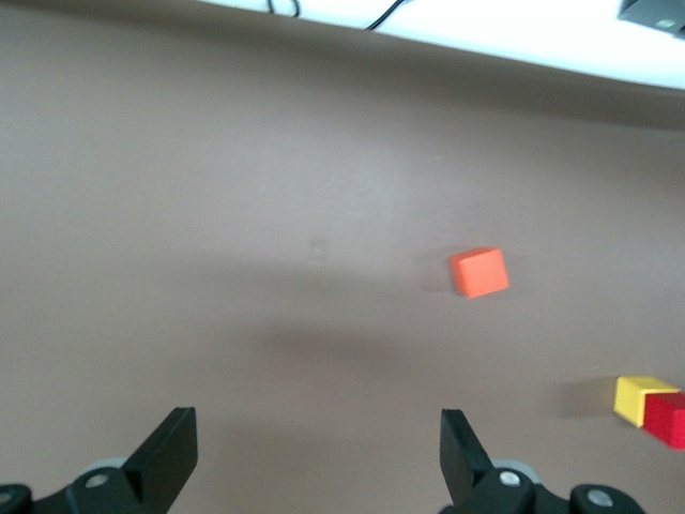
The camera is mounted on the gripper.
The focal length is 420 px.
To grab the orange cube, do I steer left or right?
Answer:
Right.
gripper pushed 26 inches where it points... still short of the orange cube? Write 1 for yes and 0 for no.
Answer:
0
